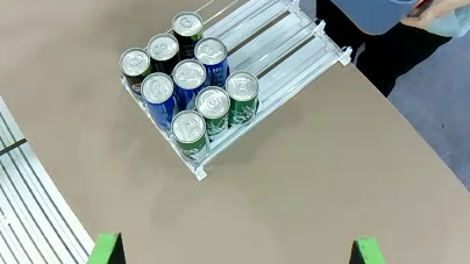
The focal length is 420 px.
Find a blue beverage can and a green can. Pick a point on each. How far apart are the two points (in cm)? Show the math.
Blue beverage can: pixel (190, 76), depth ≈ 64.1 cm
Green can: pixel (242, 85), depth ≈ 63.6 cm
Gap in the image plane ≈ 8.2 cm
Depth gap = 64.1 − 63.6 = 0.5 cm
Total distance = √(gap in the image plane² + depth gap²) = √(8.2² + 0.5²) = 8.2 cm
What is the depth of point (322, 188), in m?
0.726
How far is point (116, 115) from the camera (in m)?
0.772
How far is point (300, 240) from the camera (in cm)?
69.9
